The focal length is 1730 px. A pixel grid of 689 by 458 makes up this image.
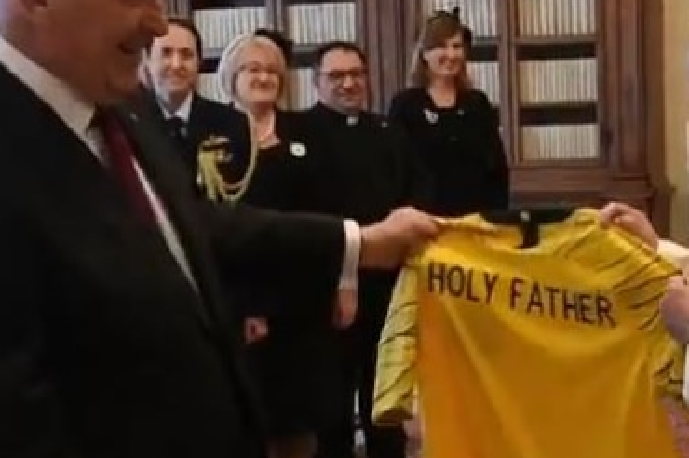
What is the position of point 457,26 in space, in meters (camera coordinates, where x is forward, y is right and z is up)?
(6.66, 0.43, 0.77)

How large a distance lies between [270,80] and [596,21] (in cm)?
310

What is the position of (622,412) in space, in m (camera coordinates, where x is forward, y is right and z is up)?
(3.04, 0.49, -0.33)

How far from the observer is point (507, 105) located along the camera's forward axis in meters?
8.42

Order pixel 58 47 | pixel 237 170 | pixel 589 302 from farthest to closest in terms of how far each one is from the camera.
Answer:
pixel 237 170 > pixel 589 302 > pixel 58 47

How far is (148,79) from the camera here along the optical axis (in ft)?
17.7

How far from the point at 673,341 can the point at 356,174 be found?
286 centimetres

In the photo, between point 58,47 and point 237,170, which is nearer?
point 58,47

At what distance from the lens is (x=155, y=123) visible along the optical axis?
2554mm

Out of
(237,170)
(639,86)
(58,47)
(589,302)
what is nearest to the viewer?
(58,47)

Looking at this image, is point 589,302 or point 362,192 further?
point 362,192

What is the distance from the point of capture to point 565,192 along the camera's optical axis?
8.32 metres

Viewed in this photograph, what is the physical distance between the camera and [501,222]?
10.0ft

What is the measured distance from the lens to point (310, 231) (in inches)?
114

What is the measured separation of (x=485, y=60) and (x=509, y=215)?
18.0 feet

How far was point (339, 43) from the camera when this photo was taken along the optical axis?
6156mm

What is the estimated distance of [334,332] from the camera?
5556 millimetres

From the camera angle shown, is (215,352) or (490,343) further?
(490,343)

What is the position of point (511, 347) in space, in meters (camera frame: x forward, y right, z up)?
(3.11, 0.30, -0.21)

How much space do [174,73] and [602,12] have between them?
11.3ft

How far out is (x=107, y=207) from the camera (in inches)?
84.9

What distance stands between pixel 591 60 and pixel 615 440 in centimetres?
543

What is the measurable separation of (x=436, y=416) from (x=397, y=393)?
10 cm
